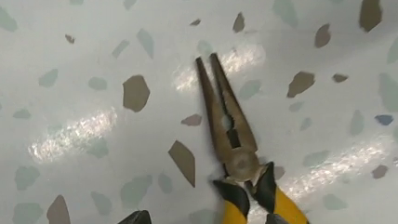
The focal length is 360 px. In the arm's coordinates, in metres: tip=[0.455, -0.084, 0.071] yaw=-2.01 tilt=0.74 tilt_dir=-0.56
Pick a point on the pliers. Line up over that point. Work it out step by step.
Pliers: at (236, 205)
Where the gripper would land: (199, 193)
Error right in the image ≈ 0.019 m
Error up in the image ≈ -0.004 m
Image right, in the arm's axes = (cos(yaw), sin(yaw)) = (cos(-2.01), sin(-2.01)) = (-0.425, -0.905)
Image up, in the arm's axes = (-sin(yaw), cos(yaw)) = (0.905, -0.425)
Move = error right × image right + error up × image up = 0.019 × (-0.425, -0.905) + (-0.004) × (0.905, -0.425) = (-0.012, -0.015) m
Target = tip + move = (0.455, -0.084) + (-0.012, -0.015) = (0.443, -0.099) m
Distance to move = √((-0.012)² + (-0.015)²) = 0.019 m
Already lined up (within 0.02 m)? 0.019 < 0.02, so yes
